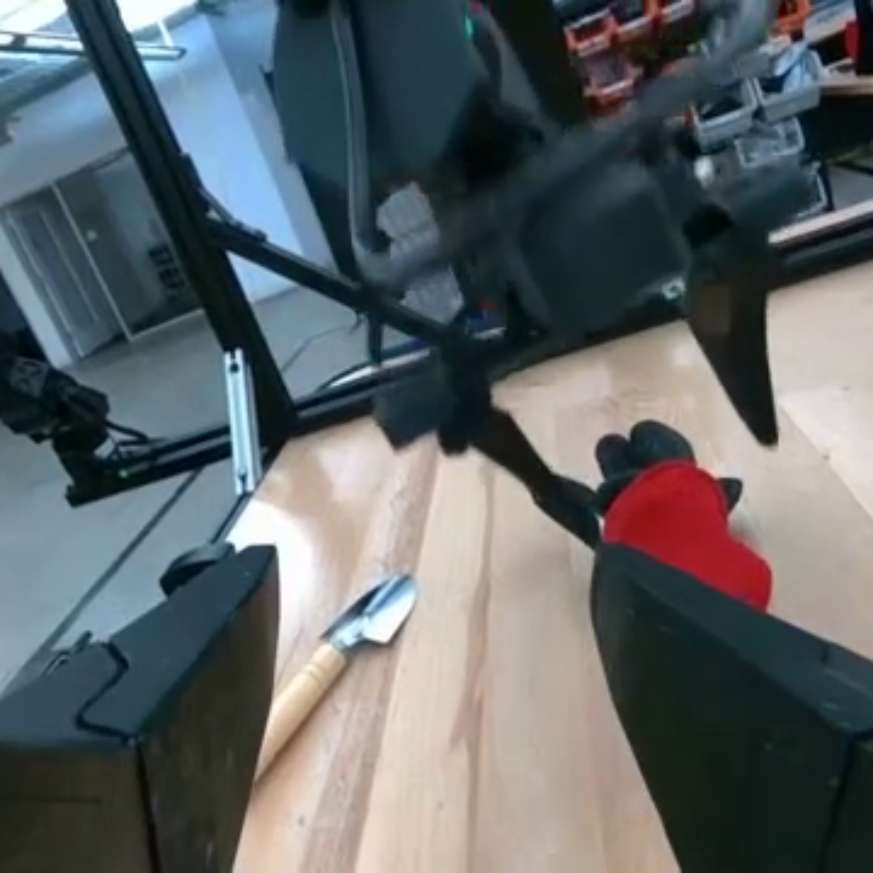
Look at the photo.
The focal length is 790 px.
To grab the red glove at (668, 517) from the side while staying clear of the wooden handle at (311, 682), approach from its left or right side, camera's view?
right
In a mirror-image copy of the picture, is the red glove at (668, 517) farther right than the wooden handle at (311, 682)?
no
